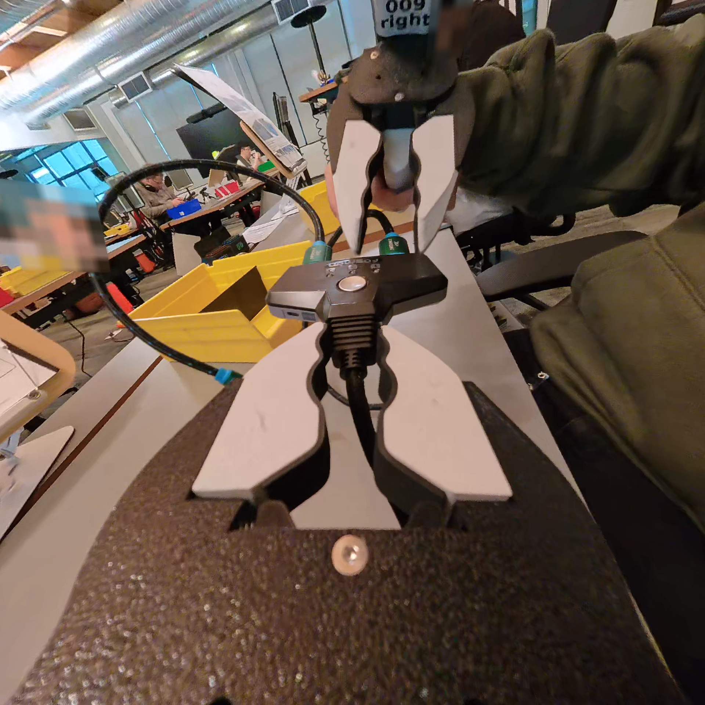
The depth of the spot at pixel (122, 418) is 17.9 in.
Looking through the camera, the spot at pixel (673, 555) is about 7.1 in away.
Between the spot at pixel (673, 555) and the spot at pixel (391, 194), the distance is 12.5 in.
The spot at pixel (40, 602) is at a depth of 10.4 in.
Between the spot at pixel (389, 288) and the spot at pixel (455, 564), the one that comes first in depth is the spot at pixel (455, 564).
